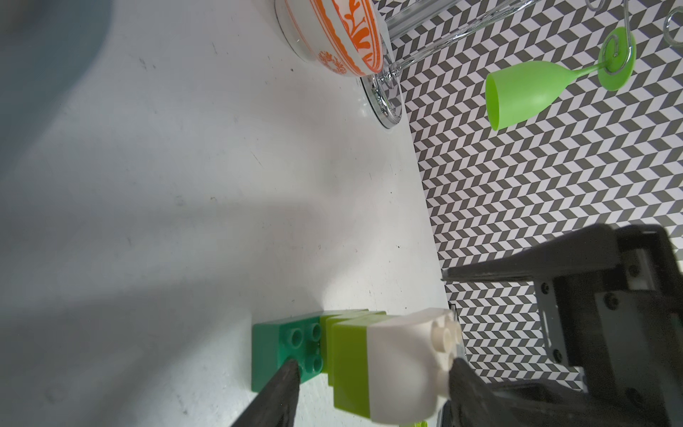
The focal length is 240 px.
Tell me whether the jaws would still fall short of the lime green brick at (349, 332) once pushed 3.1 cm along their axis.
no

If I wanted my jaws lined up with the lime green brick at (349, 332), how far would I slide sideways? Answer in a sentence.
To be in line with the lime green brick at (349, 332), the fingertips should slide 0.6 cm to the left.

